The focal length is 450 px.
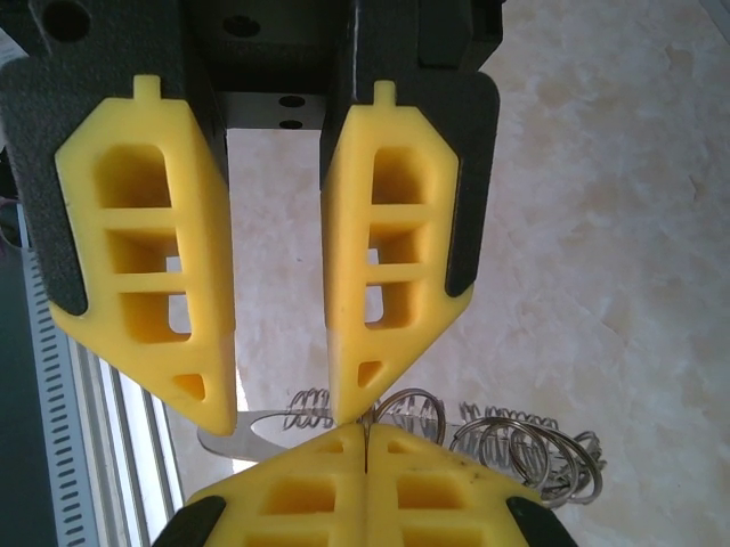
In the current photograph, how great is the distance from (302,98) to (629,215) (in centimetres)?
45.0

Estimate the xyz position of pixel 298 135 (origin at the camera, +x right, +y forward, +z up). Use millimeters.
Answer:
(-77, 518, 166)

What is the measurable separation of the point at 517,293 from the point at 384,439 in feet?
1.297

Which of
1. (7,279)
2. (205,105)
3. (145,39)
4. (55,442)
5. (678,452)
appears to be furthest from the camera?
(7,279)

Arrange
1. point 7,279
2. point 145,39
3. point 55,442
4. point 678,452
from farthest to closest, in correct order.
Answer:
point 7,279 → point 55,442 → point 678,452 → point 145,39

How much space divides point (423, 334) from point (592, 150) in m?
0.478

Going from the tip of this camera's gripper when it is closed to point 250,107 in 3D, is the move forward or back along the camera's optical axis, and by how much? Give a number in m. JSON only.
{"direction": "forward", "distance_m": 0.021}

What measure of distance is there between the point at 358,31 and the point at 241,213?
0.452 metres

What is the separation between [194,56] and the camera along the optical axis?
7.9 centimetres

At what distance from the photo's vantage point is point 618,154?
475mm

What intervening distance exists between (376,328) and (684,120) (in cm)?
54.9

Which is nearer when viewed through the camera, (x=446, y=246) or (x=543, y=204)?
(x=446, y=246)

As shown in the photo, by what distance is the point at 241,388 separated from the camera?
45.1 centimetres

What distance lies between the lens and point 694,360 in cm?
41.7

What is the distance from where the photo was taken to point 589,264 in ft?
1.473

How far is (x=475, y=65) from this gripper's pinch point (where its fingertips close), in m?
0.095

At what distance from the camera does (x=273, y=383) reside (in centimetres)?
44.9

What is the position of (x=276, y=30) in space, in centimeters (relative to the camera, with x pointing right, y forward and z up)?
(-1.7, 8.3, 4.6)

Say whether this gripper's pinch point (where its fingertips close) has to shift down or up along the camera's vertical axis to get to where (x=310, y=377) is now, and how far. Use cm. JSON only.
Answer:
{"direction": "down", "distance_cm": 6.4}

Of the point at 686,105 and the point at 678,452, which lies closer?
the point at 678,452

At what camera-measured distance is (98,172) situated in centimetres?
6.9

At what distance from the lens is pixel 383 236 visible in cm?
9.1

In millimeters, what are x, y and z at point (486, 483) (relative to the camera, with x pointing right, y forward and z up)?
(18, 67, -31)

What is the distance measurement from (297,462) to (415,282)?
0.126 ft

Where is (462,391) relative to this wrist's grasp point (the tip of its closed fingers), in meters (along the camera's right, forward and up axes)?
(0.093, 0.337, -0.073)

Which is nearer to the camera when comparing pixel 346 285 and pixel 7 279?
pixel 346 285

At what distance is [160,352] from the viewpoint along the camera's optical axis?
7.9 centimetres
